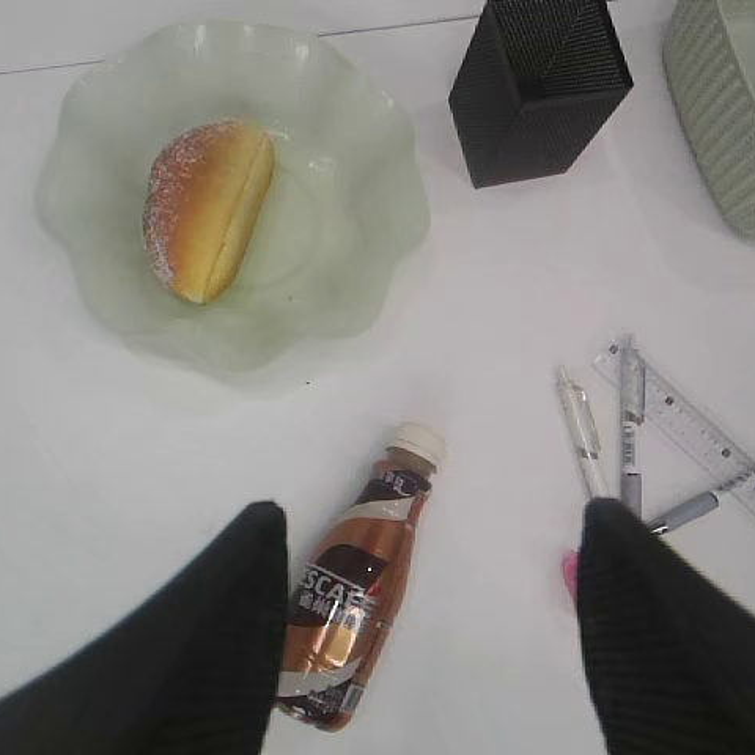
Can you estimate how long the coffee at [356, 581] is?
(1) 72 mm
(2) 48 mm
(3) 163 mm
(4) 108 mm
3
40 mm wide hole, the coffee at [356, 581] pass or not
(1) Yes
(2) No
2
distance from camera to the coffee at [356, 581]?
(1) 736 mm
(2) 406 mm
2
